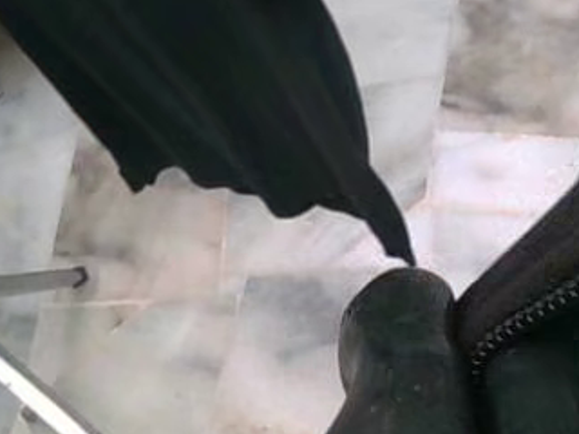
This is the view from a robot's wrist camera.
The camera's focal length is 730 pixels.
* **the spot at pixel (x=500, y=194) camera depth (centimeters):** 86.7
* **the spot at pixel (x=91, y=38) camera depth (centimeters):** 61.3
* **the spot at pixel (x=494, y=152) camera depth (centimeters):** 90.1
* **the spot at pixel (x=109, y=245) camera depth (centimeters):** 107.3
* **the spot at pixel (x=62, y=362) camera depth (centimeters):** 100.8
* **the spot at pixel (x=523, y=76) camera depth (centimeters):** 94.6
